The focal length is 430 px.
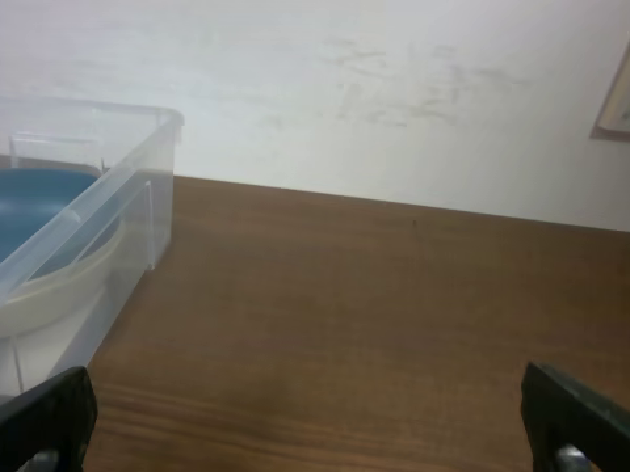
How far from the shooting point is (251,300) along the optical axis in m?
0.391

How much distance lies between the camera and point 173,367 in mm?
312

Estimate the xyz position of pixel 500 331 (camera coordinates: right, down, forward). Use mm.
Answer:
(169, 87, 394)

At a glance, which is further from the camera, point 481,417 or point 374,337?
point 374,337

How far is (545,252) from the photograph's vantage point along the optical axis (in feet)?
1.784

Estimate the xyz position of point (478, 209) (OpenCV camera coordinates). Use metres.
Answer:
(0.238, -0.039, 0.631)

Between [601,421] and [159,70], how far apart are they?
609 millimetres

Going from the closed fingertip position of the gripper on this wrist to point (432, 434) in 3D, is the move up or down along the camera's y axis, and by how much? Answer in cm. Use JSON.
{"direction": "down", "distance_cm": 9.9}

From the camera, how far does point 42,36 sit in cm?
54.9

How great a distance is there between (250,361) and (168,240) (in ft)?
0.645

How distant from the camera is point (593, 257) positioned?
0.544 meters

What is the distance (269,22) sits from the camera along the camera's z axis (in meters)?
0.527

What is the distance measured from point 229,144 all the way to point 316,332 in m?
0.347

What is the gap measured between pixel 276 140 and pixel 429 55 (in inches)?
8.96

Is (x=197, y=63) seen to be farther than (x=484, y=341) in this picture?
Yes

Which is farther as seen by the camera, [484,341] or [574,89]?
[574,89]

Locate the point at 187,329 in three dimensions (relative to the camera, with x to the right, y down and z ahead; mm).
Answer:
(-106, 78, 348)

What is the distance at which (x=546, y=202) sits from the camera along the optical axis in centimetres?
61.8

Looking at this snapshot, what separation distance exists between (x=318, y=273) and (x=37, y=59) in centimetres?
49.2

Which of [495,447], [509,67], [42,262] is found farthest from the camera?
[509,67]

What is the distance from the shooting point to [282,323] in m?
0.368

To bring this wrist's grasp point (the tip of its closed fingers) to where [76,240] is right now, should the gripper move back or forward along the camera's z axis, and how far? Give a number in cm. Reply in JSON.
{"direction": "forward", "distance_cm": 13.1}

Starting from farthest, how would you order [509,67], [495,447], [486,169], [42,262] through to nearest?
[486,169]
[509,67]
[495,447]
[42,262]

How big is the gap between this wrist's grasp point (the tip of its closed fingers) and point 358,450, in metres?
0.207

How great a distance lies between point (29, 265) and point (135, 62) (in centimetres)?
46.1

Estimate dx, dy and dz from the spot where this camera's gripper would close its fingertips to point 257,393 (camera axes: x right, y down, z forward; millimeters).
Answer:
(-37, 77, 205)

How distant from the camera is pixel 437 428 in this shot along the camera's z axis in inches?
11.58
